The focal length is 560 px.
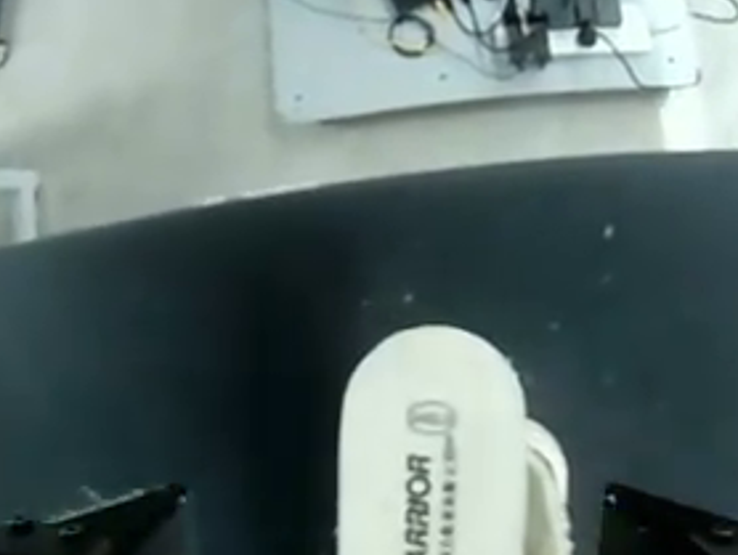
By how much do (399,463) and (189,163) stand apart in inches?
44.27

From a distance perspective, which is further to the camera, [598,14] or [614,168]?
[598,14]

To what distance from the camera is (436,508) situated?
185 millimetres

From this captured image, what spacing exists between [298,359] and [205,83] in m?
0.991

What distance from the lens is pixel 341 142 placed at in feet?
3.571

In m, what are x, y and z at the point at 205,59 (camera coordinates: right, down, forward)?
(-0.367, -0.488, 1.156)

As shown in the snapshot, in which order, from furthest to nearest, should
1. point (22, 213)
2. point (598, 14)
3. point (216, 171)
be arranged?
1. point (22, 213)
2. point (216, 171)
3. point (598, 14)

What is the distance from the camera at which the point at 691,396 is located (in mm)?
290

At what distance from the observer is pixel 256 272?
0.359 meters

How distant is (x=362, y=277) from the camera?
1.114ft

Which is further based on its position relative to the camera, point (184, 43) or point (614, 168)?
point (184, 43)

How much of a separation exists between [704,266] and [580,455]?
135 mm

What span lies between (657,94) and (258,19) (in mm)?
831

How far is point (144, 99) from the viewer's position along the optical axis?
1209mm

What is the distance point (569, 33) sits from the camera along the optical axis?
86.3 centimetres

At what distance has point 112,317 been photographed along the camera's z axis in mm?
398

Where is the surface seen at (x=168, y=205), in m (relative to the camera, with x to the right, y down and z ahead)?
(-0.453, -0.164, 1.208)

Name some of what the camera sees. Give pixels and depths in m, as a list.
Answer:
- insole (428,551): 0.183 m
